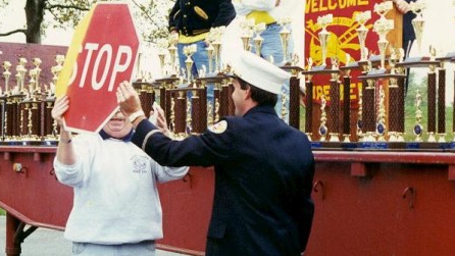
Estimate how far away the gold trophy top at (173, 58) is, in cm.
599.6
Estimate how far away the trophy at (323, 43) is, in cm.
502.3
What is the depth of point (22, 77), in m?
8.156
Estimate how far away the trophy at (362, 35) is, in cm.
479.7
